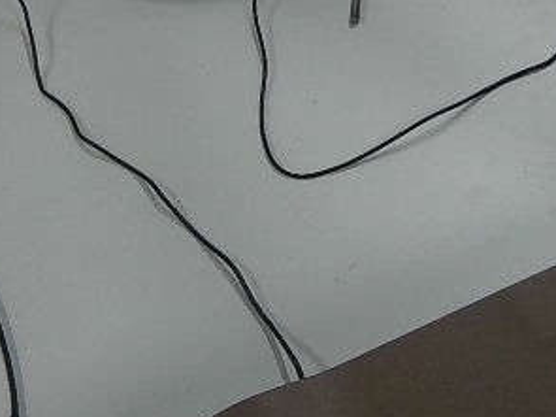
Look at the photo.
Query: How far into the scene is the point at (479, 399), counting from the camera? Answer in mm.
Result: The depth is 443 mm.
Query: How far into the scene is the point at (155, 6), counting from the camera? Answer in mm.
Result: The depth is 768 mm.
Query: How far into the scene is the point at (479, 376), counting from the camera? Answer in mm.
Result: The depth is 449 mm.
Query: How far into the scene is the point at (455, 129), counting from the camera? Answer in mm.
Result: The depth is 649 mm.
